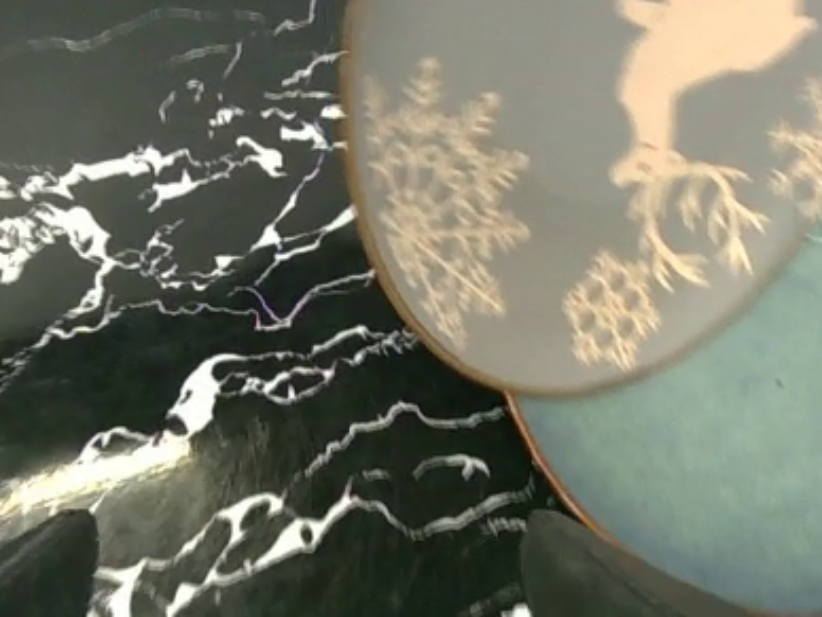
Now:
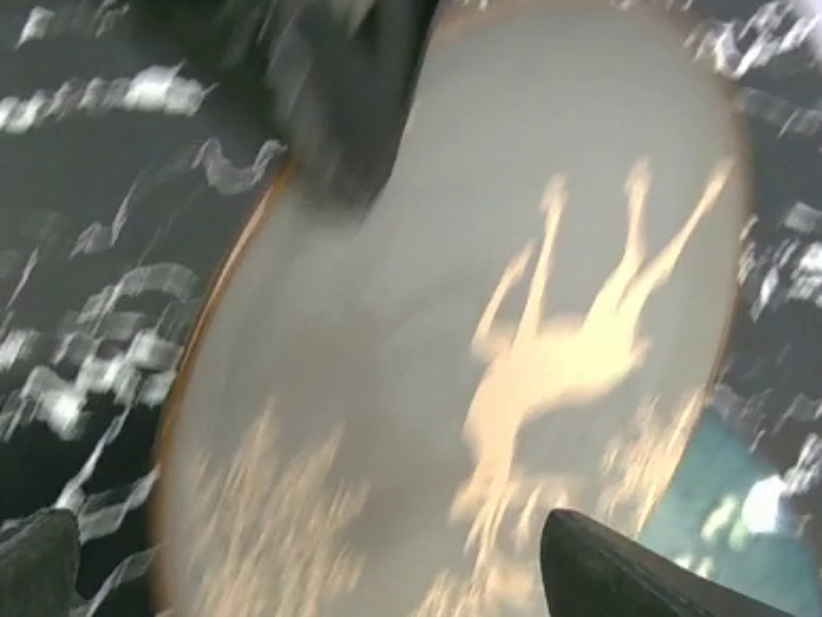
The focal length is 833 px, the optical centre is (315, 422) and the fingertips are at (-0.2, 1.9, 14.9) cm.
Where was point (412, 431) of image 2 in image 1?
[564, 106]
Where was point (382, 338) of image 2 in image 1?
[528, 3]
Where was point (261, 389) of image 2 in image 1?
[417, 52]
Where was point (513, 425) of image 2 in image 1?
[670, 104]
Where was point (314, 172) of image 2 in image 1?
out of view
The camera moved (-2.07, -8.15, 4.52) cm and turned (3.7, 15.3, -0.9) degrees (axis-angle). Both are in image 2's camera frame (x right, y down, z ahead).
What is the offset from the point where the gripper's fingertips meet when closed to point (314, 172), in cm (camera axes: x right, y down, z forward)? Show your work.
In image 1: out of view, so can't triangulate
Depth by eye ~ 13.1 cm
Right of the camera = (x - centre x) * depth / focal length = (314 - 315) * 13.1 / 833 = 0.0 cm
Down from the camera = (y - centre y) * depth / focal length = (172 - 422) * 13.1 / 833 = -3.9 cm
Offset = (right, down, depth) - fingertips = (0.0, -3.9, 13.1) - (-0.2, 1.9, 14.9) = (0.2, -5.8, -1.8) cm
Between the fingers? no
